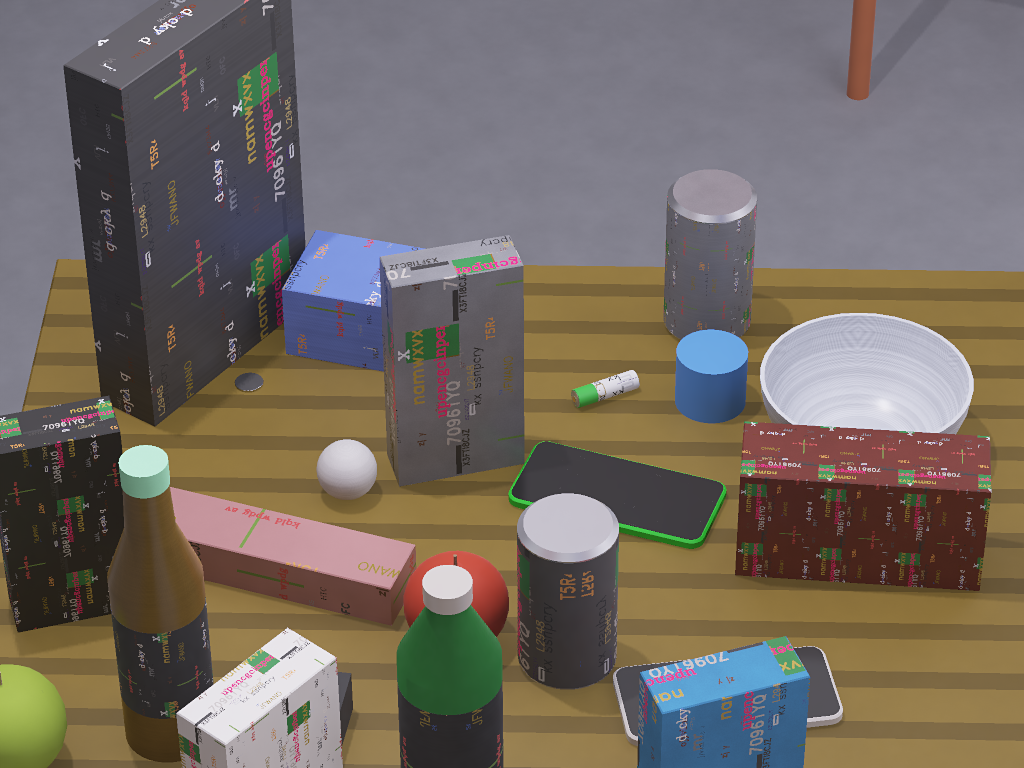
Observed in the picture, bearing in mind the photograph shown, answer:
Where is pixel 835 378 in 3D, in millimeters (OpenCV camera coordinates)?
(236, -4, 2318)

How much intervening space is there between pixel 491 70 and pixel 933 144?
0.565 m

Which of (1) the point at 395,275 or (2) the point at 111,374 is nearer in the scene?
(1) the point at 395,275

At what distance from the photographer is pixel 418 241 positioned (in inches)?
146.34

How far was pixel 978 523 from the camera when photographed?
2133 mm

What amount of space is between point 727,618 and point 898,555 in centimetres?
12.4

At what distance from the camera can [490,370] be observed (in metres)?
2.215

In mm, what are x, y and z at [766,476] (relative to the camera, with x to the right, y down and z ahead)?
(171, 62, 2127)

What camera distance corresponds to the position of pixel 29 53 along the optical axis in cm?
403.2

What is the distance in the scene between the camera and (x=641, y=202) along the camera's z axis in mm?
3775

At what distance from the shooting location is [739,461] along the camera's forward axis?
89.73 inches

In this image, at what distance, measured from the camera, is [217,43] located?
7.212 ft

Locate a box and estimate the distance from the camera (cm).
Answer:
(863, 506), 213.4 cm

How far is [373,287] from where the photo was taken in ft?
7.672

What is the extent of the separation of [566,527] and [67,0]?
88.70 inches

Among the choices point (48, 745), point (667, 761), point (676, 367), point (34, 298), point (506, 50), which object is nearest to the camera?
point (667, 761)

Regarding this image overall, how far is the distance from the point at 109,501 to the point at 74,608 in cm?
9.4

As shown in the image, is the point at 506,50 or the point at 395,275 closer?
the point at 395,275
